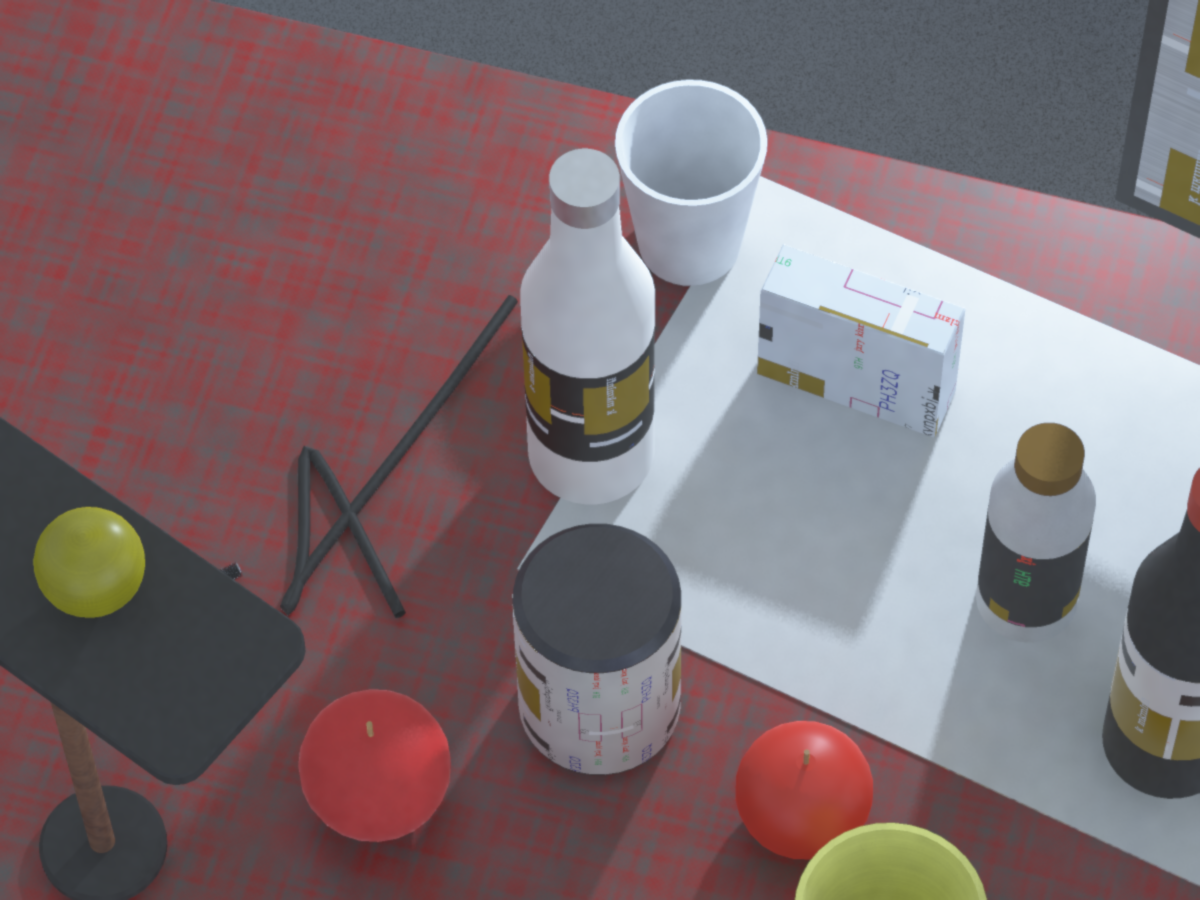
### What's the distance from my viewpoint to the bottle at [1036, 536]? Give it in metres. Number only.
1.85

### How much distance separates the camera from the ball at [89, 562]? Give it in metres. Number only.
1.60

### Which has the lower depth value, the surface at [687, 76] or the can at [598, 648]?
can at [598, 648]

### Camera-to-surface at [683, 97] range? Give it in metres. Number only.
1.99

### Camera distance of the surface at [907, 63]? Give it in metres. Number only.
3.25

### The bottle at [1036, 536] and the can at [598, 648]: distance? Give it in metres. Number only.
0.20

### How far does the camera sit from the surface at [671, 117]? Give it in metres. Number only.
2.00

